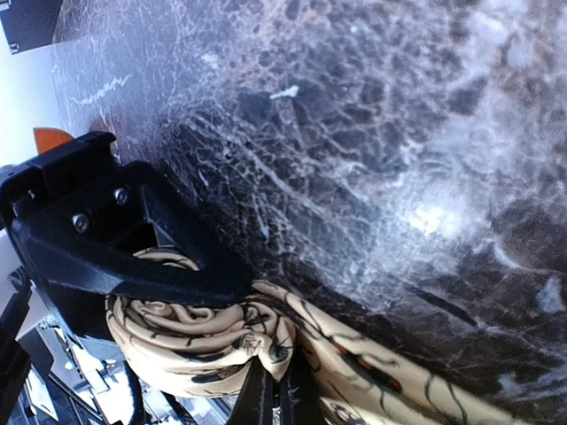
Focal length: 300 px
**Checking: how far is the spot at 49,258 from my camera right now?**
around 3.2 inches

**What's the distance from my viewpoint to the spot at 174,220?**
around 4.1 inches

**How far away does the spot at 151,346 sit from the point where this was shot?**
around 3.3 inches

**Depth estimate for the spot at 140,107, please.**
around 4.9 inches

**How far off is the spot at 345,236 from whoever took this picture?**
around 2.5 inches

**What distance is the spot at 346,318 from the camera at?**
around 2.9 inches

